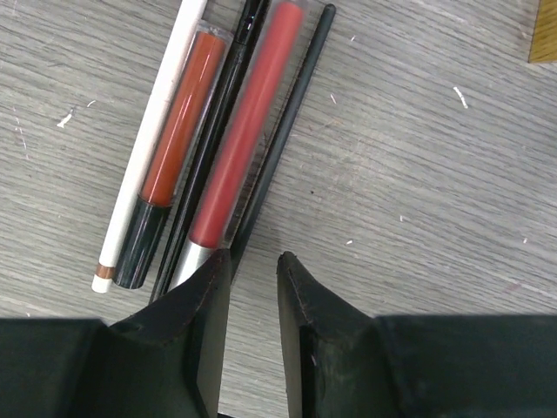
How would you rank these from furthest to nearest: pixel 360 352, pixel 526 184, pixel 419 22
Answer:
pixel 526 184, pixel 419 22, pixel 360 352

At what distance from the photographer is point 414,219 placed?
16.1 cm

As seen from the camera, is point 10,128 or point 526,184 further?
point 526,184

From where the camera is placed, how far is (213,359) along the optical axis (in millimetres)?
99

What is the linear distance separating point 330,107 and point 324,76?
12 mm

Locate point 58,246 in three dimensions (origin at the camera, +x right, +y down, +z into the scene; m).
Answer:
(-0.093, 0.016, 0.153)

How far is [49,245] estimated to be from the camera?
15.3 cm

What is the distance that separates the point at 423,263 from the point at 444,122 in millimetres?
60

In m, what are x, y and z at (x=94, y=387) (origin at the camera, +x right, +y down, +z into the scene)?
(-0.018, 0.018, 0.036)

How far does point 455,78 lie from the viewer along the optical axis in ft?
0.474

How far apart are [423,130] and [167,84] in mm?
99

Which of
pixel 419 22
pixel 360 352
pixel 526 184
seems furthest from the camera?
pixel 526 184

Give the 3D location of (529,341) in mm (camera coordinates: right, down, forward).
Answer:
(22, 12, 34)

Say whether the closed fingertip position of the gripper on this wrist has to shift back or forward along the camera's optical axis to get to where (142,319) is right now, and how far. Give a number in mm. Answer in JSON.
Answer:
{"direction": "back", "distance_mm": 70}

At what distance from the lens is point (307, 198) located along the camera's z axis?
0.155 m

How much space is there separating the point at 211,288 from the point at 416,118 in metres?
0.102

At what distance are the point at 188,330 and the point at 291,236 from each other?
0.301ft

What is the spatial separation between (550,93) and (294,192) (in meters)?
0.105

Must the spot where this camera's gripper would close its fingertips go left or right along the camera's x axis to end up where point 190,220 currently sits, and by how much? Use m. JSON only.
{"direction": "left", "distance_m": 0.025}

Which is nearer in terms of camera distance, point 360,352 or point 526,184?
point 360,352

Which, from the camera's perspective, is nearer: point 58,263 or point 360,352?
point 360,352

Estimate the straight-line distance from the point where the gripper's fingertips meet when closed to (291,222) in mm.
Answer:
23

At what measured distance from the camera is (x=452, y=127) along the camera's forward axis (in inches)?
5.90

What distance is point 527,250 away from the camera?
0.169m

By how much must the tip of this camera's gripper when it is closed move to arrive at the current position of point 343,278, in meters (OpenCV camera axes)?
(0.039, 0.010, 0.018)

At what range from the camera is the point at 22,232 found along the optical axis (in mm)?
150

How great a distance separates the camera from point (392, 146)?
0.494 feet
